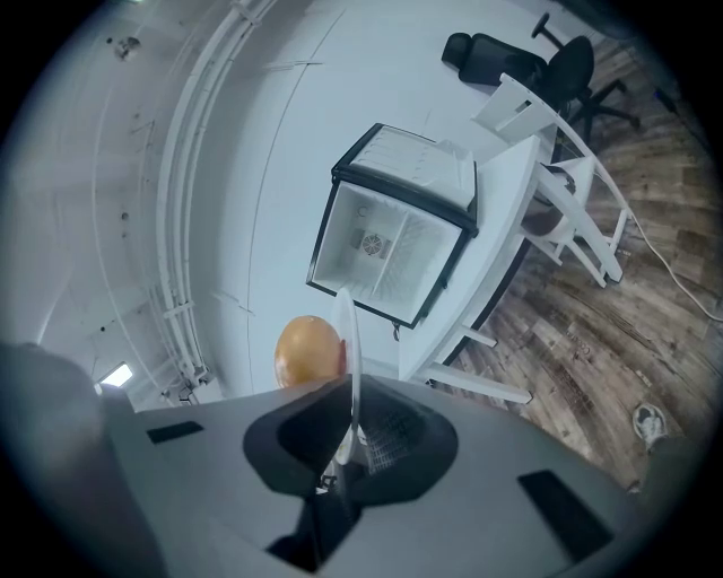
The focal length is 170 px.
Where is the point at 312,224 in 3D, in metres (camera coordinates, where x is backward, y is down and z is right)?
(-1.220, -0.497, -0.338)

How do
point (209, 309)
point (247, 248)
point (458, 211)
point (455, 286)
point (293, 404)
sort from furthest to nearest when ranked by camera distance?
point (209, 309)
point (247, 248)
point (455, 286)
point (458, 211)
point (293, 404)

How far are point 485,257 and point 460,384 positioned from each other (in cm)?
51.3

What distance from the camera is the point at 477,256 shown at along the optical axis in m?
0.417

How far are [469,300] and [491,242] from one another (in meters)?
0.166

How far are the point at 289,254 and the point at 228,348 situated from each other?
6.049 feet

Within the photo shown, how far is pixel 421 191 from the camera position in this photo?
43.1 centimetres

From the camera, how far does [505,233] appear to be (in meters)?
0.336

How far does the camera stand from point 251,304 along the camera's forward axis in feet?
5.356

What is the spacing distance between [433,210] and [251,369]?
108.44 inches

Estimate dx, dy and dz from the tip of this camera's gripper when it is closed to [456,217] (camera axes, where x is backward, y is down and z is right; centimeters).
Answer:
(-33.1, -26.6, 29.8)

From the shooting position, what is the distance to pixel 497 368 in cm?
87.6

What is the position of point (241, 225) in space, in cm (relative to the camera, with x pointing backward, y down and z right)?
(-132.5, -58.8, -105.1)

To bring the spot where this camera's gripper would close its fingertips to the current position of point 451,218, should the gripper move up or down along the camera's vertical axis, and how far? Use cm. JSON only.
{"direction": "up", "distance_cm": 26.4}

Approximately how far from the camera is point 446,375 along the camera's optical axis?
1.889ft

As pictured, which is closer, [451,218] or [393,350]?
[451,218]

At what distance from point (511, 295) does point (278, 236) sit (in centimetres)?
186.4

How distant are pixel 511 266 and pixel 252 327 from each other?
98.91 inches

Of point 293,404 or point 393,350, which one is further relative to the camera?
point 393,350

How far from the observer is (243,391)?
2.448 metres

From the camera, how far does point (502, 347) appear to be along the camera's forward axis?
3.004ft

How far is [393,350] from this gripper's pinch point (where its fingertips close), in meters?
1.479

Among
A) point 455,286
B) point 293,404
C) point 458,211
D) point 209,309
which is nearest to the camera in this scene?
point 293,404

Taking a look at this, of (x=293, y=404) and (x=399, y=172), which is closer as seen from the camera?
(x=293, y=404)

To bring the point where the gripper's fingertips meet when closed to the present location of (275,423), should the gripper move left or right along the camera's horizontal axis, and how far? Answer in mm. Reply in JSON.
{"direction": "left", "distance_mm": 24}

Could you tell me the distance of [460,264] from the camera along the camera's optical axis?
502 mm

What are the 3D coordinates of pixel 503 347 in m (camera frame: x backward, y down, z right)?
(-0.910, 0.383, 0.975)
